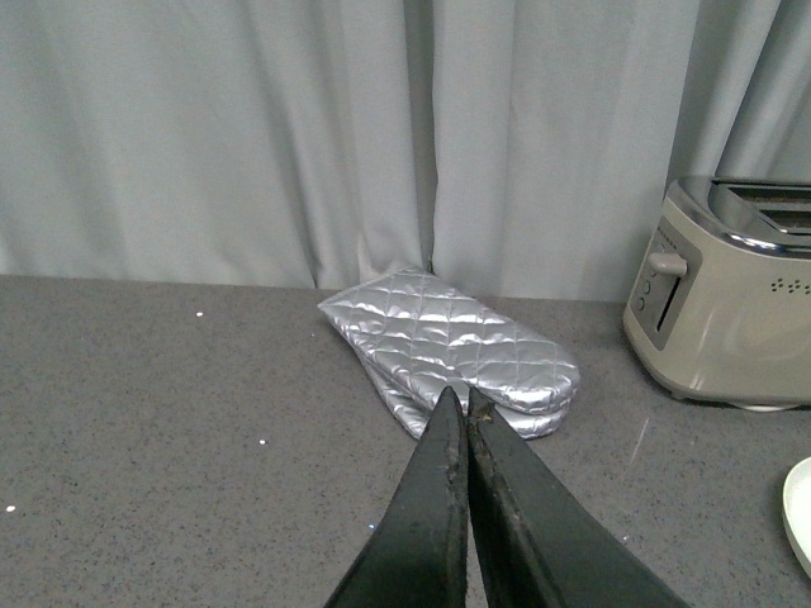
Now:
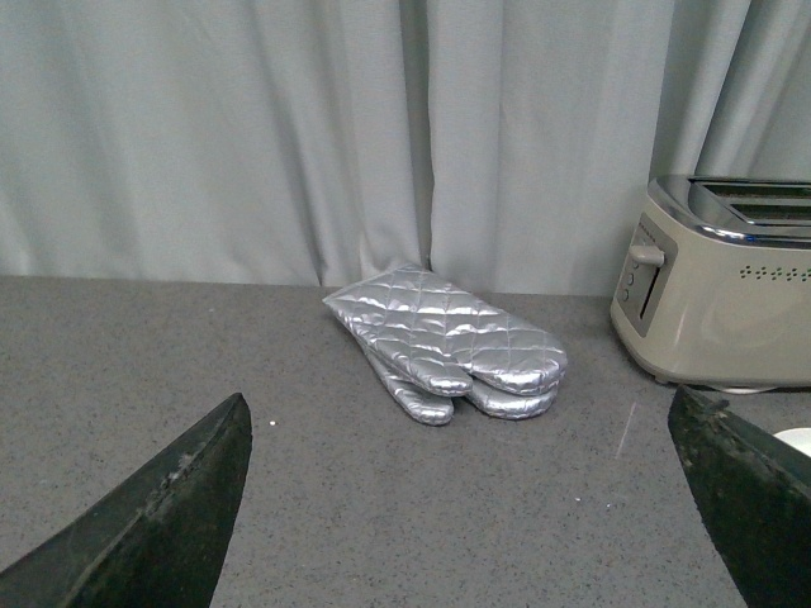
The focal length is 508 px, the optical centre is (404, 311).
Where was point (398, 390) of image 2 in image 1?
[398, 407]
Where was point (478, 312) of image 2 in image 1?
[483, 320]
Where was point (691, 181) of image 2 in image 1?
[714, 183]
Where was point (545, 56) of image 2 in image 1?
[560, 46]
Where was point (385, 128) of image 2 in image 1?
[386, 122]
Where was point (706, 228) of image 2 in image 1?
[734, 236]
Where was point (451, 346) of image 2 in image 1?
[455, 358]
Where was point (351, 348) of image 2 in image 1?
[348, 358]
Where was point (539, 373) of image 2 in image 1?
[550, 390]
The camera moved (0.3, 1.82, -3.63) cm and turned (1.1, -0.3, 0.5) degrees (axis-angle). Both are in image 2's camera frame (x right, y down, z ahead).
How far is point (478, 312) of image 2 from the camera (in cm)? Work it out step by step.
Same point in image 1: (483, 320)
Lens distortion: small
Without the rotation = (483, 320) rotated by (-1.1, 0.3, -0.5) degrees = (486, 329)
Parallax in y = 329 - 312 = 17 px
Pixels from centre = 329 - 311 = 18 px
Depth = (focal length × move down - pixels from centre × move ahead) / parallax = (508 × 1.82 - 18 × (-3.63)) / 17 = (924.56 - (-65.34)) / 17 = 989.9 / 17 = 58.2 cm
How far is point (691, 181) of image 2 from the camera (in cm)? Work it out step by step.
Same point in image 1: (714, 183)
Lens distortion: small
Without the rotation = (714, 183) rotated by (-1.1, 0.3, -0.5) degrees = (715, 190)
Parallax in x = 715 - 691 = 24 px
Pixels from centre = 715 - 404 = 311 px
Depth = (focal length × move right - pixels from centre × move ahead) / parallax = (508 × 0.3 - 311 × (-3.63)) / 24 = (152.4 - (-1128.93)) / 24 = 1281.33 / 24 = 53.4 cm
